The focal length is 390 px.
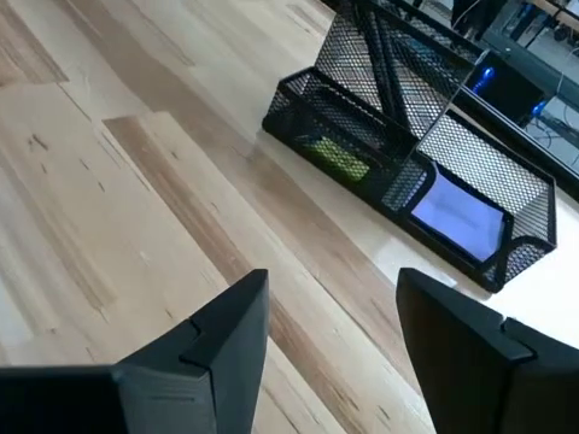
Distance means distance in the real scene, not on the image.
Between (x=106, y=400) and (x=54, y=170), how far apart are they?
197mm

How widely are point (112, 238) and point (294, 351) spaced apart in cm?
10.0

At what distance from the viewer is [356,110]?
30.1cm

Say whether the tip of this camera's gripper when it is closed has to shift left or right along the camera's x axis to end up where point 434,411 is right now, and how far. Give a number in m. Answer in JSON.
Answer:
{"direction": "right", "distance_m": 0.018}

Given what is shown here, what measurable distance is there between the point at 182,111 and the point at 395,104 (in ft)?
0.528

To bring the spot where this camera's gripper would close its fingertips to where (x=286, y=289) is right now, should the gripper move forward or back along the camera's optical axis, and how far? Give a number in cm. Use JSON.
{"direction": "forward", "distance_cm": 9.4}

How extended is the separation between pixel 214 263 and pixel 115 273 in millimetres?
45

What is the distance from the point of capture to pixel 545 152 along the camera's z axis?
443mm

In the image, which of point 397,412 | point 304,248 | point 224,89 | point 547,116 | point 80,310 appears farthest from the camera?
point 547,116

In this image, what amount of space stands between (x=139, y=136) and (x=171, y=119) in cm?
3.0

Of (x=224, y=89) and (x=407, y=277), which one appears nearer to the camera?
(x=407, y=277)

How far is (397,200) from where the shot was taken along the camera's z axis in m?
0.271

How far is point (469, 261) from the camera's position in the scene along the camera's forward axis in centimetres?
26.5

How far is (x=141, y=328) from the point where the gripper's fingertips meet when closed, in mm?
96

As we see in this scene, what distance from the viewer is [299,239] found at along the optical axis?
0.231 meters

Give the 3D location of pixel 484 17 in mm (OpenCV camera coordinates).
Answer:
(1505, -1542, 2960)

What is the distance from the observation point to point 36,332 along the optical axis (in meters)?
0.147

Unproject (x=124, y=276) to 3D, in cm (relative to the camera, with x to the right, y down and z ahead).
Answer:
(-7.3, 2.6, 17.5)

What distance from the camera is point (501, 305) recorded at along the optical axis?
0.260m

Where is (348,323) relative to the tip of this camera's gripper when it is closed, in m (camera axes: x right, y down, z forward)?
(0.017, 0.037, 0.094)

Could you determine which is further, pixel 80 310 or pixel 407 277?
pixel 80 310

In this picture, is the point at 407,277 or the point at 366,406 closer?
the point at 407,277

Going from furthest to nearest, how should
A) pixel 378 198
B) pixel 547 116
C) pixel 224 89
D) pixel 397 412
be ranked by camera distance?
pixel 547 116
pixel 224 89
pixel 378 198
pixel 397 412

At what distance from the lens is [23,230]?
0.172m

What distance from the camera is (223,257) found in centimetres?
20.2

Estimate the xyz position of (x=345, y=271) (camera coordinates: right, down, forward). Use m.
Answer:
(0.033, 0.032, 0.227)

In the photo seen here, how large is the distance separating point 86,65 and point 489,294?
0.314m
